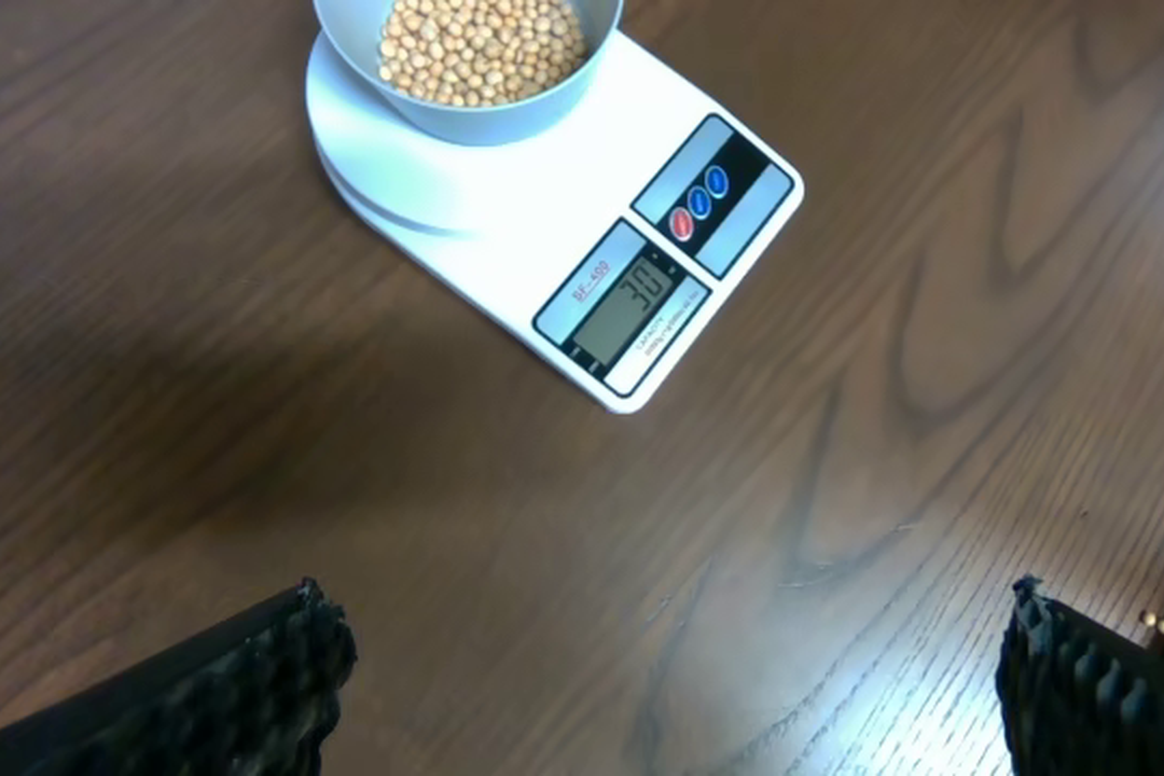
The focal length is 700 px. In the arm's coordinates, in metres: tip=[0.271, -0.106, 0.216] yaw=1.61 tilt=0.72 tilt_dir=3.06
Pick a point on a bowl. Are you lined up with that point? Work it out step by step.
Bowl: at (494, 126)
Going straight down, the gripper lands at: (621, 590)
Error right in the picture ≈ -0.058 m
Error up in the picture ≈ 0.179 m
Picture right, in the arm's axes = (cos(yaw), sin(yaw)) = (cos(1.61), sin(1.61)) = (-0.039, 0.999)
Picture up, in the arm's axes = (-sin(yaw), cos(yaw)) = (-0.999, -0.039)
Move = error right * picture right + error up * picture up = -0.058 * (-0.039, 0.999) + 0.179 * (-0.999, -0.039) = (-0.177, -0.065) m
New position = tip + move = (0.271, -0.106) + (-0.177, -0.065) = (0.094, -0.171) m
Length of the move = sqrt((-0.177)^2 + (-0.065)^2) = 0.189 m
Lined up (within 0.02 m)? 0.189 >= 0.02, so no
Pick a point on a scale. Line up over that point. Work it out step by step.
Scale: at (596, 227)
Going straight down, the gripper lands at: (621, 590)
Error right in the picture ≈ -0.017 m
Error up in the picture ≈ 0.162 m
Picture right, in the arm's axes = (cos(yaw), sin(yaw)) = (cos(1.61), sin(1.61)) = (-0.039, 0.999)
Picture up, in the arm's axes = (-sin(yaw), cos(yaw)) = (-0.999, -0.039)
Move = error right * picture right + error up * picture up = -0.017 * (-0.039, 0.999) + 0.162 * (-0.999, -0.039) = (-0.161, -0.023) m
New position = tip + move = (0.271, -0.106) + (-0.161, -0.023) = (0.110, -0.129) m
Length of the move = sqrt((-0.161)^2 + (-0.023)^2) = 0.163 m
Lined up before the move (within 0.02 m)? 0.163 >= 0.02, so no
